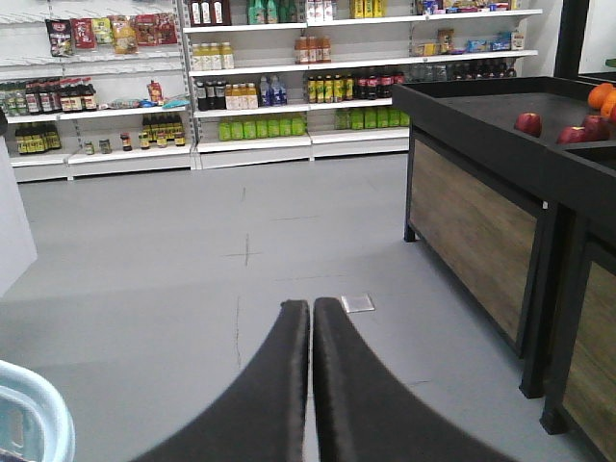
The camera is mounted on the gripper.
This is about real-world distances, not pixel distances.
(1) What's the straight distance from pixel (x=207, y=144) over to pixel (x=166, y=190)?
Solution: Approx. 2.2 ft.
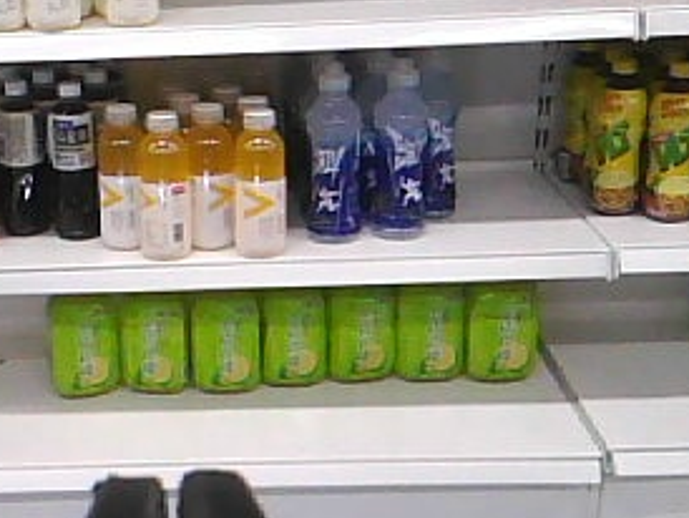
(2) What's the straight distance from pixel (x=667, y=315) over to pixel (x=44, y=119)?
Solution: Approx. 3.3 ft.
